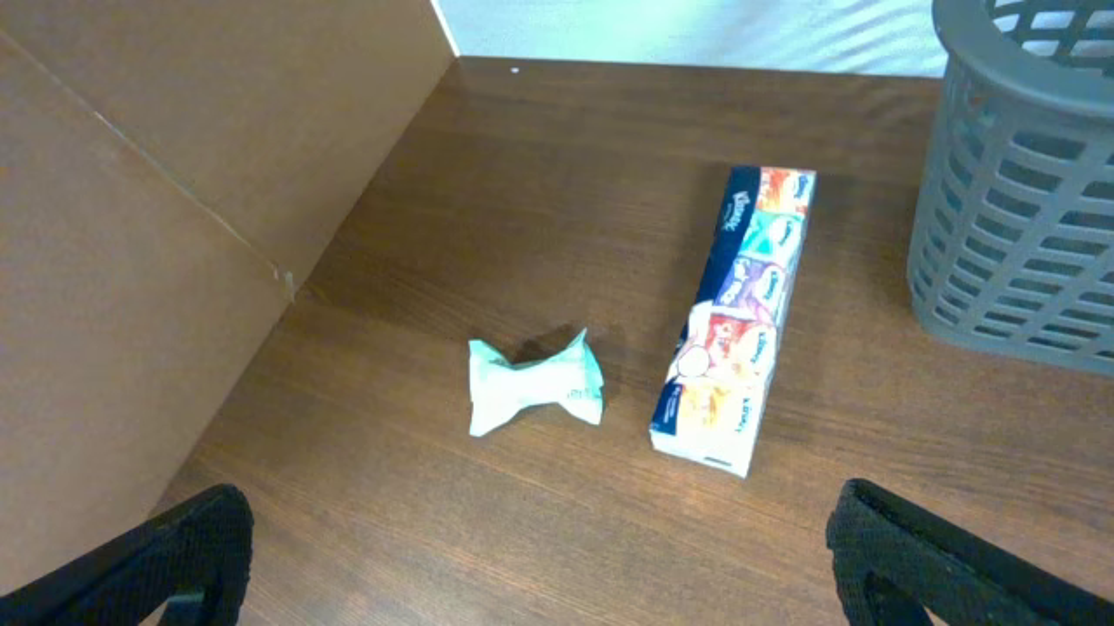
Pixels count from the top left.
Prompt: I want a half-size crop that includes the part of the basket at (1012, 254). Which half do I discard, right or left?
Response: Left

Prompt: Which half of a non-mirrored copy of this photo contains the part of the basket at (1012, 254), right or left?
Response: Right

